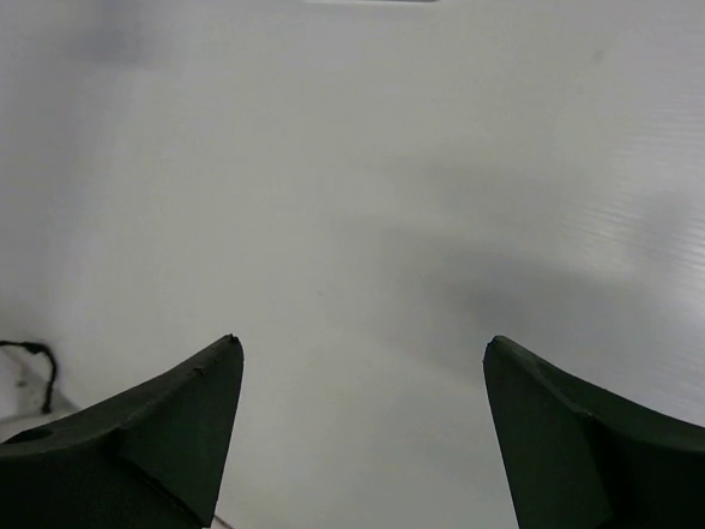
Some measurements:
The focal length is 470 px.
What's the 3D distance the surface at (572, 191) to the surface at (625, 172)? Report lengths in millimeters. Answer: About 31 millimeters
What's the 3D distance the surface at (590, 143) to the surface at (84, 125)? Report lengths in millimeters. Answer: About 571 millimeters
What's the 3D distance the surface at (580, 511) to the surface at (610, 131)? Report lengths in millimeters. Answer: About 264 millimeters
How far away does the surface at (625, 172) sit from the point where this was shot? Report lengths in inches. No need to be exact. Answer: About 11 inches
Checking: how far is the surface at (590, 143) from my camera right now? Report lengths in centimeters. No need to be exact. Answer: About 29 centimeters
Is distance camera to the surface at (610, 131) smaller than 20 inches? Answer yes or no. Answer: Yes
